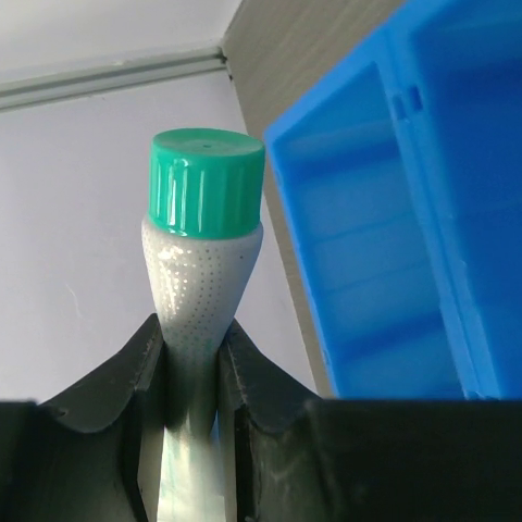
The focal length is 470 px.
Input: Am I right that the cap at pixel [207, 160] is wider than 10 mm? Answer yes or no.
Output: yes
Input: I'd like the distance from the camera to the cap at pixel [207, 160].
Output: roughly 10 cm
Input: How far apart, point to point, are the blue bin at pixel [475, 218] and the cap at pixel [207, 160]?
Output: roughly 15 cm
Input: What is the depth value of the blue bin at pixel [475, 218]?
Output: roughly 19 cm
